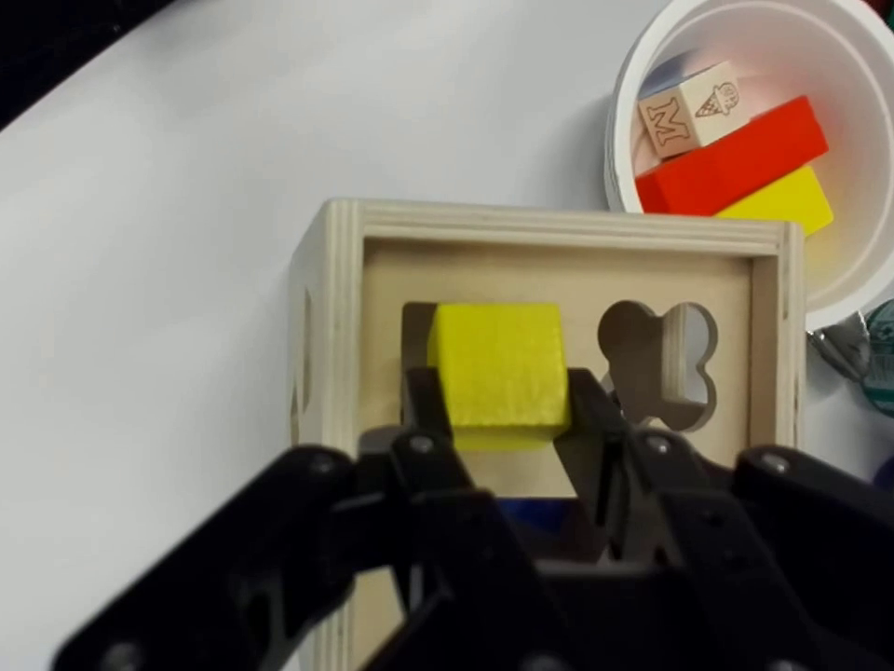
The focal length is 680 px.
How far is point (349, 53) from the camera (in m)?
0.312
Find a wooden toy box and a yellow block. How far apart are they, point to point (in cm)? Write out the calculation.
Wooden toy box: at (389, 254), depth: about 17.5 cm
Yellow block: at (497, 350), depth: about 15.9 cm
Gap across the image: about 3.5 cm
Depth gap = 17.5 - 15.9 = 1.6 cm
Distance = sqrt(gap across the image^2 + depth gap^2) = sqrt(3.5^2 + 1.6^2) = 3.8 cm
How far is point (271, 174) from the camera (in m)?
0.307
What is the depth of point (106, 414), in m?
0.295
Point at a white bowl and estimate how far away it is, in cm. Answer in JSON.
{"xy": [811, 47], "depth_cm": 30.2}
